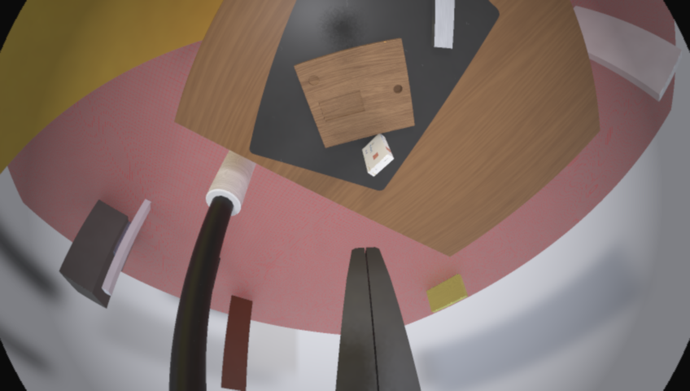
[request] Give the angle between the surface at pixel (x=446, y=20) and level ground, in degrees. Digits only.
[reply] 0
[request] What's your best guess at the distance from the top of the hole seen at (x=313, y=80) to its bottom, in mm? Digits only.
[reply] 5
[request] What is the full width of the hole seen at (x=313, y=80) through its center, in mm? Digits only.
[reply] 18
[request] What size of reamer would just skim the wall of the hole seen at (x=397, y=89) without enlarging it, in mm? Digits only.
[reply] 16
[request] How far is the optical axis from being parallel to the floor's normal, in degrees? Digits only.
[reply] 44
